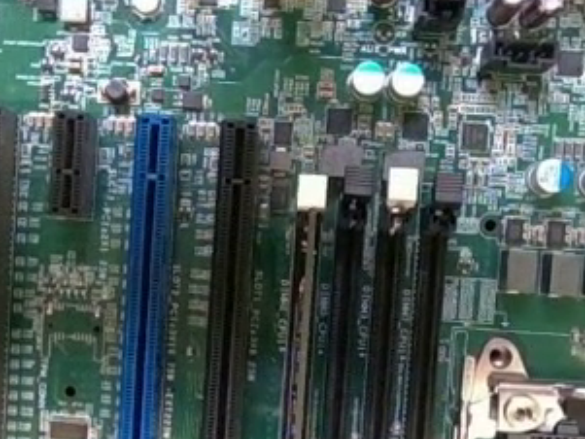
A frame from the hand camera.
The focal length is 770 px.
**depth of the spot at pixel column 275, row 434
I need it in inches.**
7.5 in

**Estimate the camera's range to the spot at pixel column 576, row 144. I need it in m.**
0.195 m

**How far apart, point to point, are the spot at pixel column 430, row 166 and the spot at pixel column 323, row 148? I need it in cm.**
2.7 cm

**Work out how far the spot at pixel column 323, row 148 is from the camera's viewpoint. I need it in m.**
0.191 m

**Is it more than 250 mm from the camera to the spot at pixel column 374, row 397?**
nope

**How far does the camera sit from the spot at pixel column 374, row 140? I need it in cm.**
19.5 cm

